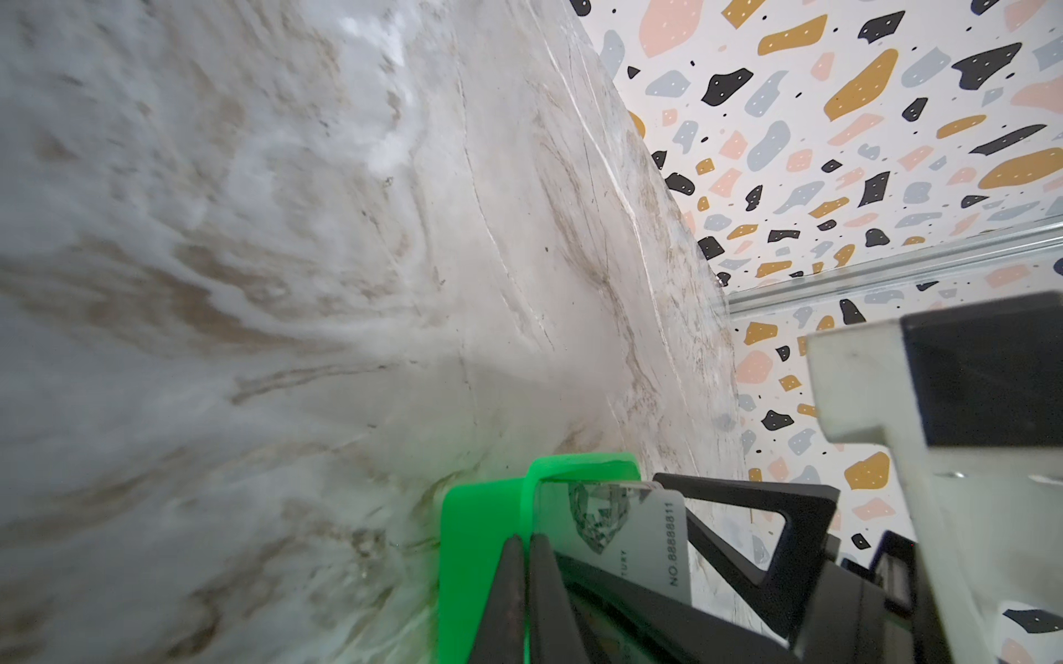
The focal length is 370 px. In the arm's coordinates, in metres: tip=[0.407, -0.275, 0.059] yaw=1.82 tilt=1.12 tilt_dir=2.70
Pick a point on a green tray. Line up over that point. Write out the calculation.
Green tray: pixel (485, 510)
Spot straight below the gripper: (467, 546)
Gap right in the image ≈ 0.002 m
Gap up in the image ≈ 0.009 m
Image right, in the arm's axes = (cos(yaw), sin(yaw)) = (cos(1.82), sin(1.82)) = (-0.247, 0.969)
Image up, in the arm's axes = (-sin(yaw), cos(yaw)) = (-0.969, -0.247)
Move = gap right * image right + gap up * image up = 0.002 * (-0.247, 0.969) + 0.009 * (-0.969, -0.247) = (-0.009, 0.000) m
New position = tip + move = (0.407, -0.275) + (-0.009, 0.000) = (0.398, -0.275) m
Distance to move = sqrt((-0.009)^2 + 0.000^2) = 0.009 m
Lined up before moving (within 0.02 m)? 0.009 < 0.02, so yes
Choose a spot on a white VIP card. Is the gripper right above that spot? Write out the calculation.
White VIP card: pixel (592, 527)
Spot straight below the gripper: (467, 546)
Gap right in the image ≈ 0.024 m
Gap up in the image ≈ 0.004 m
Image right, in the arm's axes = (cos(yaw), sin(yaw)) = (cos(1.82), sin(1.82)) = (-0.247, 0.969)
Image up, in the arm's axes = (-sin(yaw), cos(yaw)) = (-0.969, -0.247)
Move = gap right * image right + gap up * image up = 0.024 * (-0.247, 0.969) + 0.004 * (-0.969, -0.247) = (-0.010, 0.022) m
New position = tip + move = (0.407, -0.275) + (-0.010, 0.022) = (0.397, -0.253) m
Distance to move = sqrt((-0.010)^2 + 0.022^2) = 0.024 m
Lined up (within 0.02 m)? 0.024 >= 0.02, so no
